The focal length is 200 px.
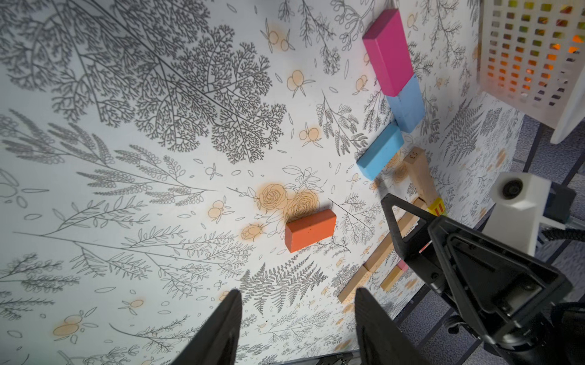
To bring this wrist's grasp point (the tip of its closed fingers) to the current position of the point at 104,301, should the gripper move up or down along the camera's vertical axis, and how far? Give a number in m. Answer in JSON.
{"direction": "down", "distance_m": 0.037}

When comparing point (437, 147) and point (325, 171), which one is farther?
point (437, 147)

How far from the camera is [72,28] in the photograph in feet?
0.303

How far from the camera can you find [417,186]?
1.065 ft

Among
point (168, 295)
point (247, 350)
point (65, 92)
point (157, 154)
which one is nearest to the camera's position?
point (65, 92)

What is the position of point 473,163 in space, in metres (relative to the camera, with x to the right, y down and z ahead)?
(0.377, -0.035, 0.434)

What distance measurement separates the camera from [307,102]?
169mm

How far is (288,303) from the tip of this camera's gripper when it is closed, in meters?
0.237

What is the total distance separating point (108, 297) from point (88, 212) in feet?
0.247

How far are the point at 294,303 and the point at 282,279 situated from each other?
7.4cm

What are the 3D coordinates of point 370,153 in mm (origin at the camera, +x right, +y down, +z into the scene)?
(84, -29, 231)

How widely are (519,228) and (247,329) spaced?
318mm

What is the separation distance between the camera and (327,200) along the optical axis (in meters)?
0.241

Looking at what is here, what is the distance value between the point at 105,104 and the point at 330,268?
1.019 feet

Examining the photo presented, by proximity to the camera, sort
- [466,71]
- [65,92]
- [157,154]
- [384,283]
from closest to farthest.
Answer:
[65,92]
[157,154]
[466,71]
[384,283]

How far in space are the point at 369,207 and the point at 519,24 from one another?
0.229m

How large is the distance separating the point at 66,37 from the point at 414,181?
371 mm

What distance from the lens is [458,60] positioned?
0.806 feet

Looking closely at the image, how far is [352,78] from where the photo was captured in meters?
0.181

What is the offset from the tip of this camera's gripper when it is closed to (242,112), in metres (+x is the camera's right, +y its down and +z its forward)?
(-0.038, -0.096, 0.051)

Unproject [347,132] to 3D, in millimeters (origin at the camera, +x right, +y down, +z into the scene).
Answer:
(53, -46, 207)

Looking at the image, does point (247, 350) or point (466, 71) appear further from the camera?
point (247, 350)

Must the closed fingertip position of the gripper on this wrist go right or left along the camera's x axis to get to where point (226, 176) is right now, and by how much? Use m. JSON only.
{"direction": "left", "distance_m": 0.055}

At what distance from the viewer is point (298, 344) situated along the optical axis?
393 mm

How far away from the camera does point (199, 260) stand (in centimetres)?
18.6

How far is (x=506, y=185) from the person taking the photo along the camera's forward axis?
7.91 inches

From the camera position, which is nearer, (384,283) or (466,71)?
(466,71)
